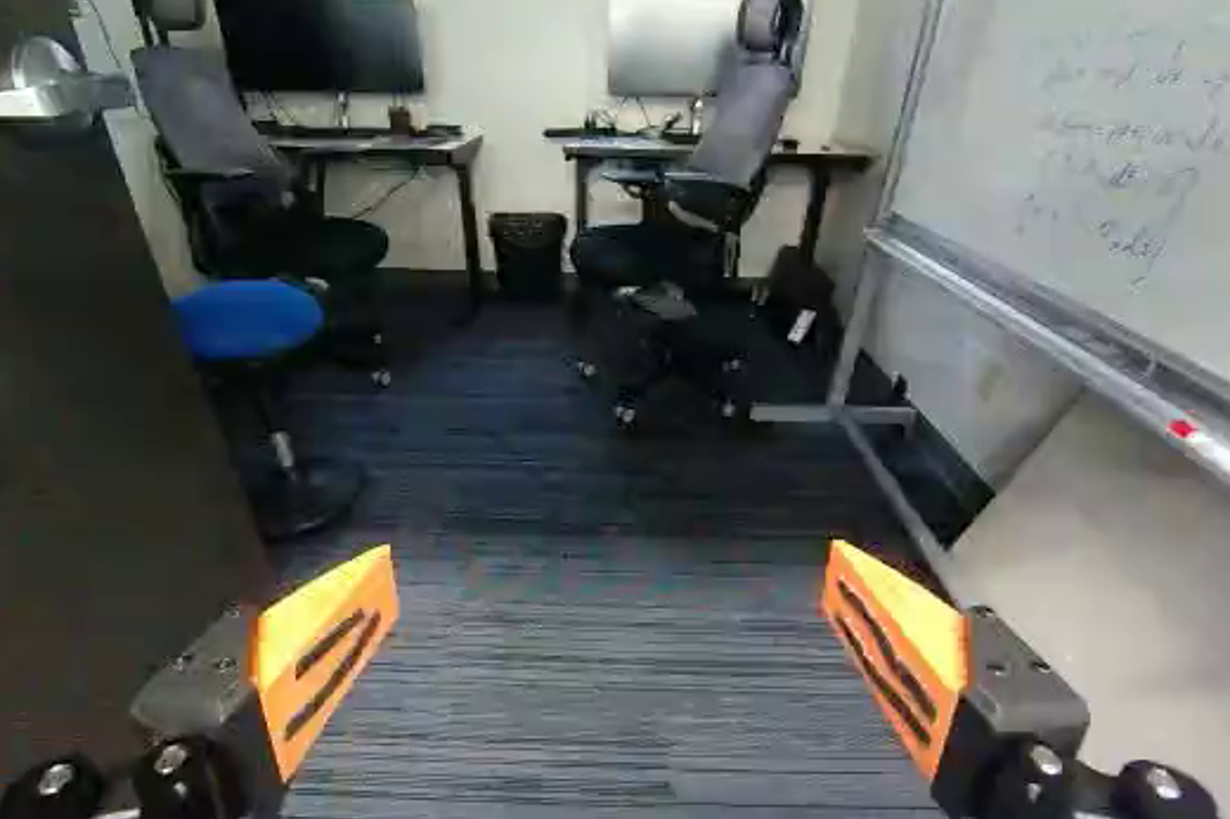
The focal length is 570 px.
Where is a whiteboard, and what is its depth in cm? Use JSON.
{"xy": [1124, 131], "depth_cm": 78.7}
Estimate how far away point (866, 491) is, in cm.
159.0
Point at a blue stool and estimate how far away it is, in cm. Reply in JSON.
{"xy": [244, 327], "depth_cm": 113.3}
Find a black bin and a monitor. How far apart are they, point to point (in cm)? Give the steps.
Black bin: pixel (528, 237), depth ≈ 268.3 cm
Monitor: pixel (292, 41), depth ≈ 231.0 cm
Difference in the image plane ≈ 115.8 cm
Depth difference = 268.3 - 231.0 = 37.3 cm
Total distance = sqrt(difference in the image plane^2 + depth difference^2) = sqrt(115.8^2 + 37.3^2) = 121.7 cm
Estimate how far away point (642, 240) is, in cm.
186.2
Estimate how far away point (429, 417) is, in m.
1.89
